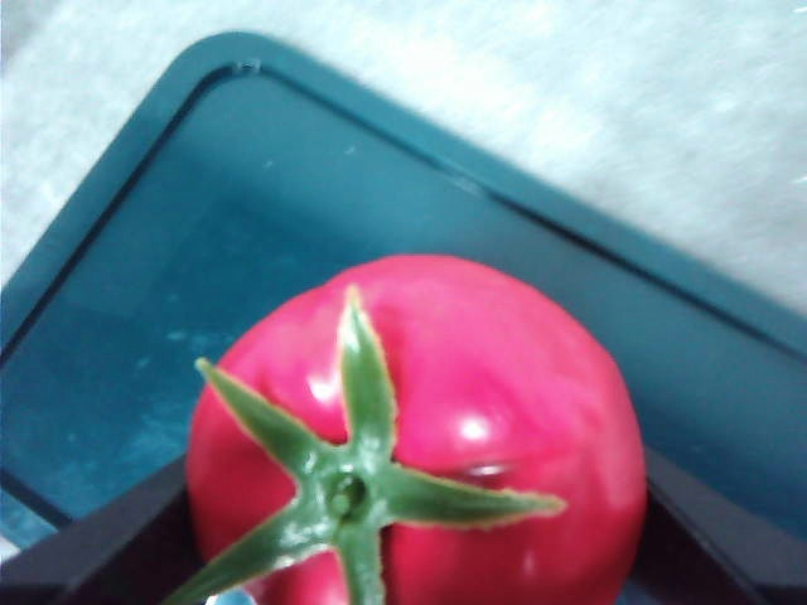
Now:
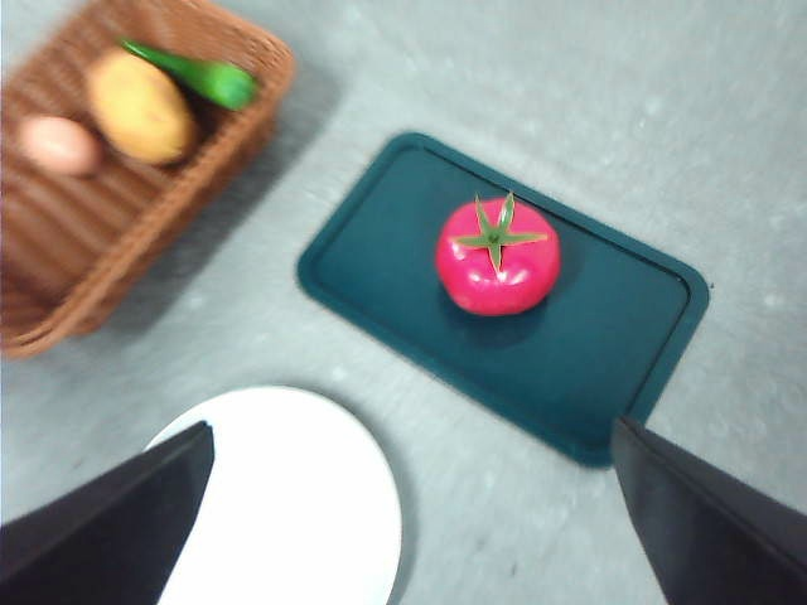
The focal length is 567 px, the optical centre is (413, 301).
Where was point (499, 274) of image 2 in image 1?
out of view
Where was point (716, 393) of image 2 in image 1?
out of view
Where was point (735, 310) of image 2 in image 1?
out of view
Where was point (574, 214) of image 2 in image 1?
[655, 253]
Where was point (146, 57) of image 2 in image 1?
out of view
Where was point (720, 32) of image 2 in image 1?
out of view
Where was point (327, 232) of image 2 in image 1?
[13, 308]
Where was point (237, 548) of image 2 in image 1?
out of view
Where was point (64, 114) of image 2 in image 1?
out of view
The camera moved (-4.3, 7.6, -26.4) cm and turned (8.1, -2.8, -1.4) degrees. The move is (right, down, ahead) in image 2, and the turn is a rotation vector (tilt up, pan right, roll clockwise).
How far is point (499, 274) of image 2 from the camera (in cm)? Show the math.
Match in image 1: out of view, so can't triangulate
Depth by eye ~ 34.8 cm
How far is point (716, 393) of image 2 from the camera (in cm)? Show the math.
Match in image 1: out of view, so can't triangulate
Depth by eye ~ 37.8 cm
